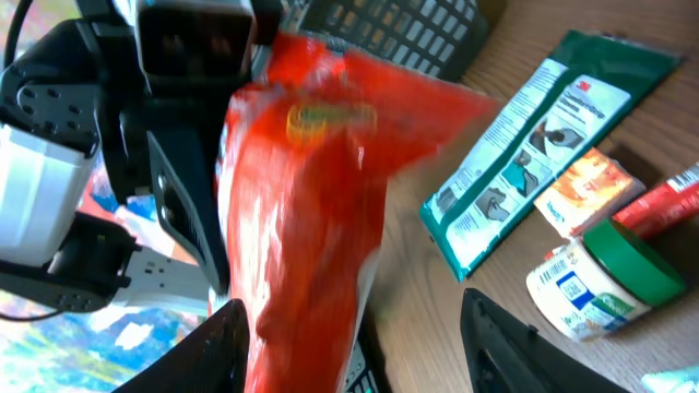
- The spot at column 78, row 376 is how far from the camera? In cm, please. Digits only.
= 130
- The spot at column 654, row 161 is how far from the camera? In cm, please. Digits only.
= 30
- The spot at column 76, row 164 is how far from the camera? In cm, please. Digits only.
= 27
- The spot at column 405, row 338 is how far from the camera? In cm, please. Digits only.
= 49
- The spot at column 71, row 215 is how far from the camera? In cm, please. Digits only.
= 33
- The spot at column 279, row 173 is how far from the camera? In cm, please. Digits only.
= 10
